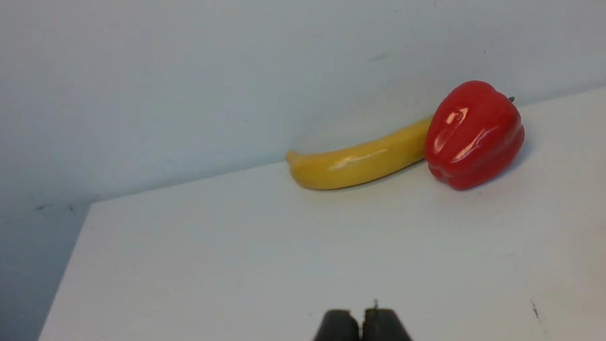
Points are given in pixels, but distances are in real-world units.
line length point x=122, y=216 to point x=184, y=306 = 6.9 in.
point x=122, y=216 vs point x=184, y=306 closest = Point x=184, y=306.
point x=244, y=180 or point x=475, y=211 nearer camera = Point x=475, y=211.
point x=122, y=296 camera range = 21.3 in.
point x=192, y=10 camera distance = 22.2 in.
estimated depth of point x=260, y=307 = 19.2 in.
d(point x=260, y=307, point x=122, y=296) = 5.3 in.
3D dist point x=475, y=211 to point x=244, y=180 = 9.7 in.
